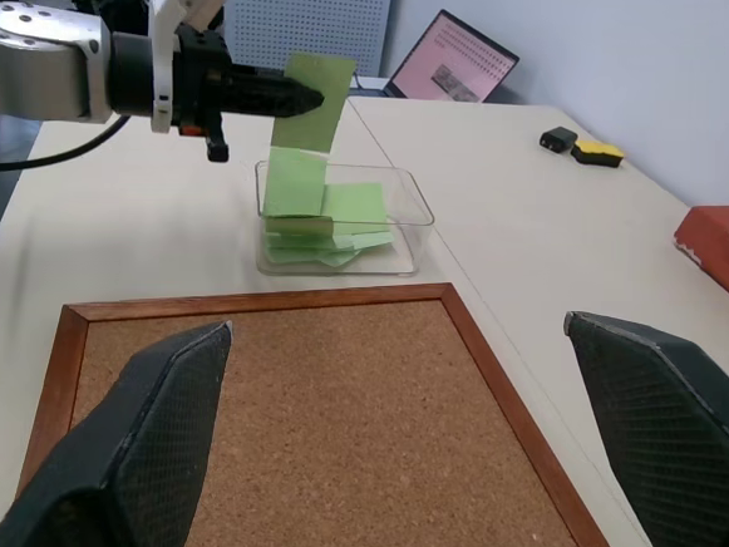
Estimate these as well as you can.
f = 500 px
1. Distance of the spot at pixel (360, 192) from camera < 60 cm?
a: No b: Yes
b
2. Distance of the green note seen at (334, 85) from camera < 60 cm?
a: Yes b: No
a
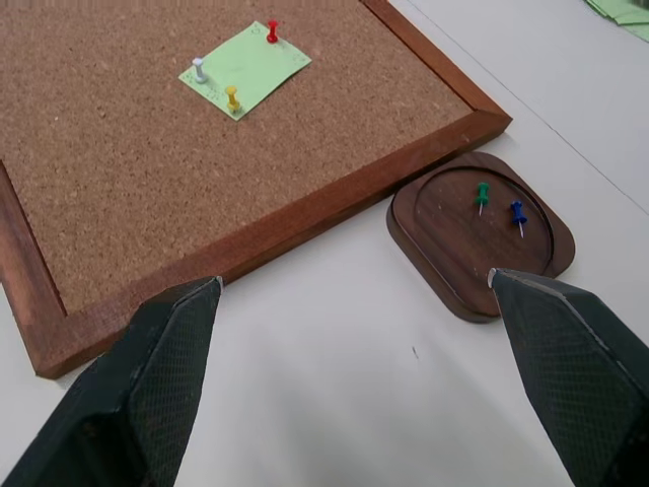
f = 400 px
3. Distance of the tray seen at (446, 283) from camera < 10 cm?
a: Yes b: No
b
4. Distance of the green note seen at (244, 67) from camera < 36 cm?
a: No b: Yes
b
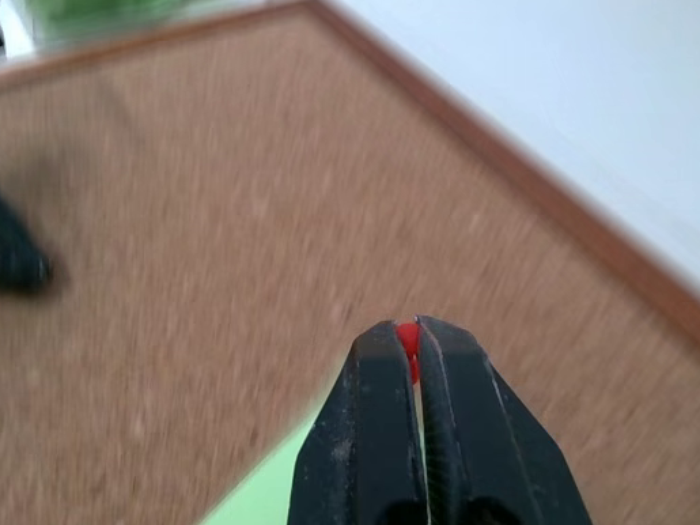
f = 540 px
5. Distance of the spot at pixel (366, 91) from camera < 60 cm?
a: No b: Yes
b
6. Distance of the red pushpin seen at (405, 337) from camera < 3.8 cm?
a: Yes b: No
b
